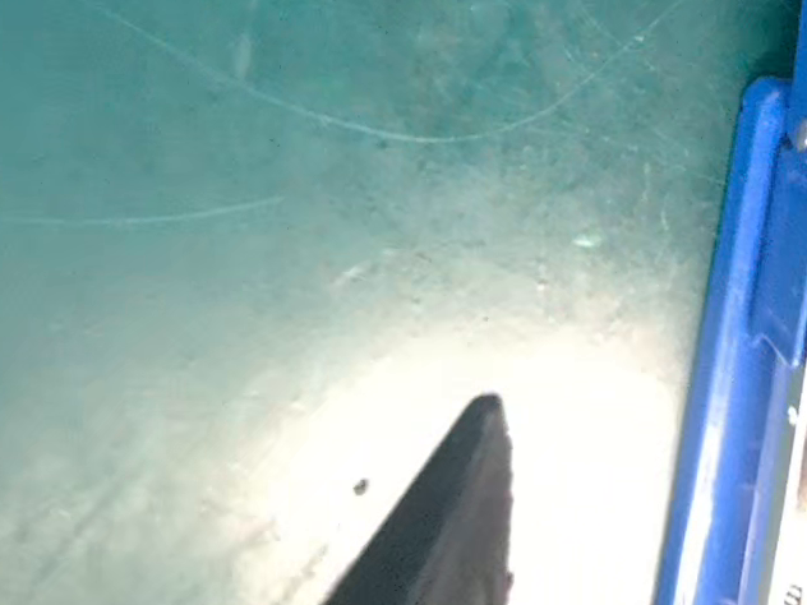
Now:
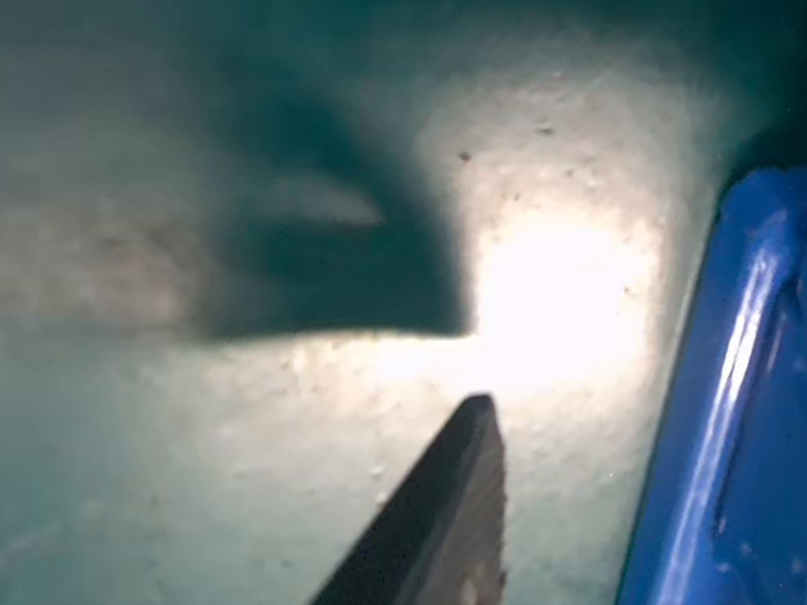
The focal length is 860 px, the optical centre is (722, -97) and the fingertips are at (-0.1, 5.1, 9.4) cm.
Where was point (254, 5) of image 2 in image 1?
out of view
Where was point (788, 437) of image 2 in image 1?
[786, 225]
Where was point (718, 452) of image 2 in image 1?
[749, 261]
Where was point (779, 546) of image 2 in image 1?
[786, 294]
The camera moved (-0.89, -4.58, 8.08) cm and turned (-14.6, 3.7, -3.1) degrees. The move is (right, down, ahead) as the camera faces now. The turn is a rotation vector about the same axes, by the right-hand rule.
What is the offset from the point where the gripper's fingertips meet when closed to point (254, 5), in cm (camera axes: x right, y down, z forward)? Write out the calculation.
Match in image 1: out of view, so can't triangulate
Estimated depth ≈ 8.6 cm
Right of the camera = (x − centre x) × depth ÷ focal length = (254 − 722) × 8.6 ÷ 860 = -4.7 cm
Down from the camera = (y − centre y) × depth ÷ focal length = (5 − (-97)) × 8.6 ÷ 860 = 1.0 cm
Offset = (right, down, depth) − fingertips = (-4.7, 1.0, 8.6) − (-0.1, 5.1, 9.4) = (-4.6, -4.1, -0.8) cm
Between the fingers? no
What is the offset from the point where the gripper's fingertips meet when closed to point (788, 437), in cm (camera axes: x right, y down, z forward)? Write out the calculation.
Match in image 1: (786, 225)
Lens distortion: small
Corrected for the turn = (786, 225) rotated by (14.6, -3.7, 3.1) degrees = (717, -7)
Disparity in y = -7 − 437 = -444 px
Pixels from centre = -7 − (-97) = 90 px
Depth = (focal length × move down − pixels from centre × move ahead) ÷ disparity = (860 × (-4.58) − 90 × 8.08) ÷ (-444) = (-3938.8 − 727.2) ÷ (-444) = -4666 ÷ (-444) = 10.5 cm
Right of the camera ≈ 0.8 cm
Down from the camera ≈ 6.1 cm
Offset = (right, down, depth) − fingertips = (0.8, 6.1, 10.5) − (-0.1, 5.1, 9.4) = (0.9, 1.0, 1.1) cm
Between the fingers? maybe
